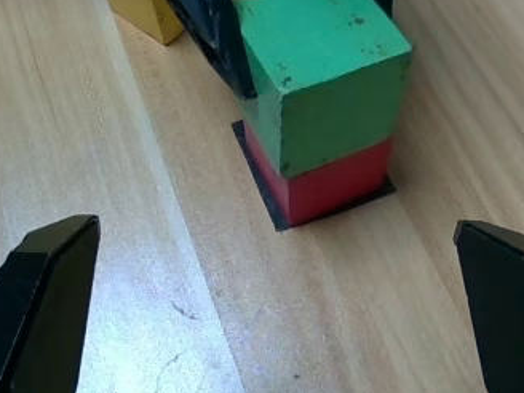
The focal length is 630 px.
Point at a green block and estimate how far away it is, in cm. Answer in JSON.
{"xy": [326, 56], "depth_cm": 17.6}
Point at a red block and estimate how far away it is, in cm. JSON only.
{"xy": [323, 189], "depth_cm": 22.5}
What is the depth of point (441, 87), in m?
0.262
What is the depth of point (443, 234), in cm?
23.3
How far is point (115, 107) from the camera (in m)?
0.274
